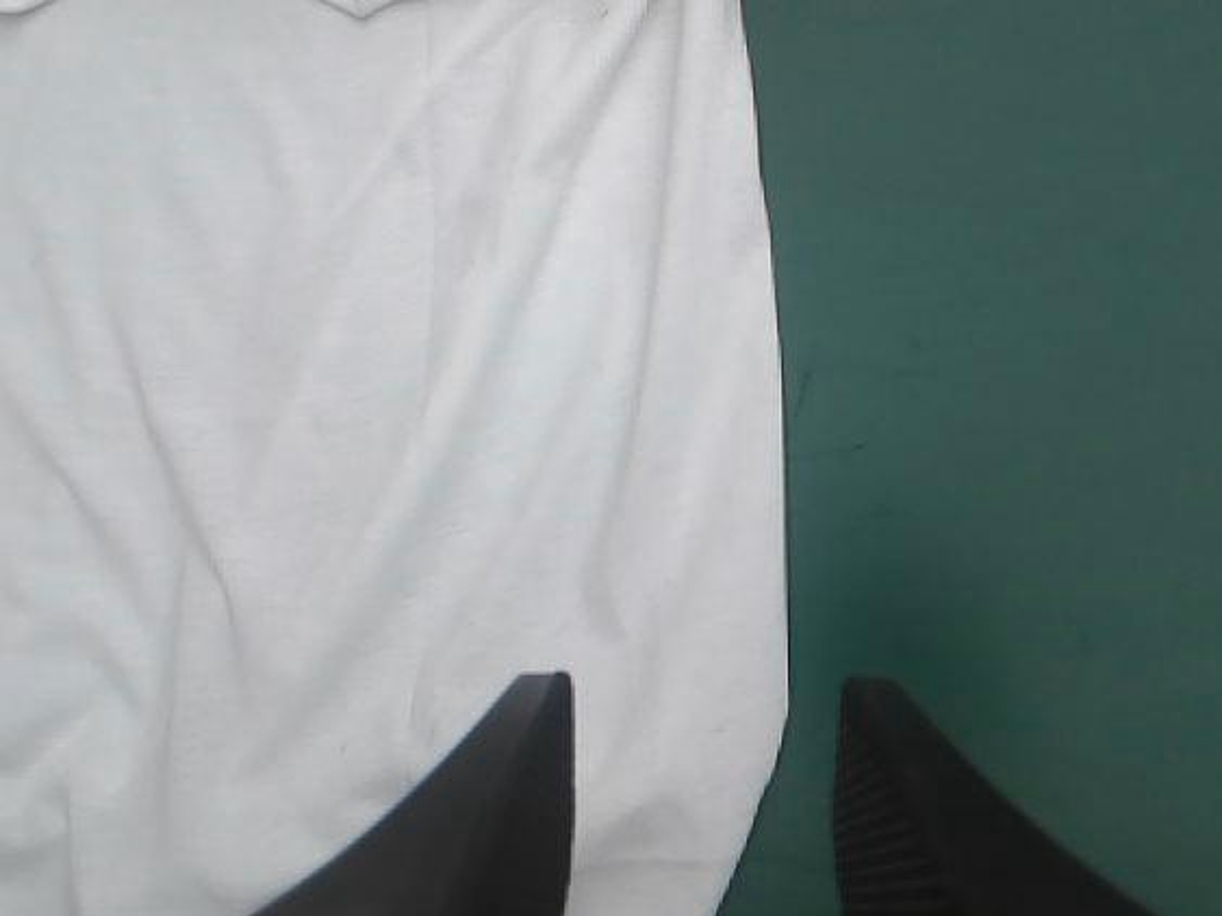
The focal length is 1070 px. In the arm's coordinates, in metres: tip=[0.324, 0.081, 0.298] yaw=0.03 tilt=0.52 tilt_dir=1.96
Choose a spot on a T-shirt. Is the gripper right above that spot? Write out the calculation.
T-shirt: at (370, 391)
Where the gripper would land: (827, 657)
Gap right in the picture: about -0.153 m
Gap up in the picture: about 0.085 m
Picture right, in the arm's axes = (cos(yaw), sin(yaw)) = (cos(0.03), sin(0.03)) = (1.000, 0.030)
Picture up, in the arm's axes = (-sin(yaw), cos(yaw)) = (-0.030, 1.000)
Move = gap right * picture right + gap up * picture up = -0.153 * (1.000, 0.030) + 0.085 * (-0.030, 1.000) = (-0.156, 0.080) m
Goal = tip + move = (0.324, 0.081) + (-0.156, 0.080) = (0.168, 0.161) m
Length of the move = sqrt((-0.156)^2 + 0.080^2) = 0.175 m
Lined up (within 0.02 m)? 0.175 >= 0.02, so no
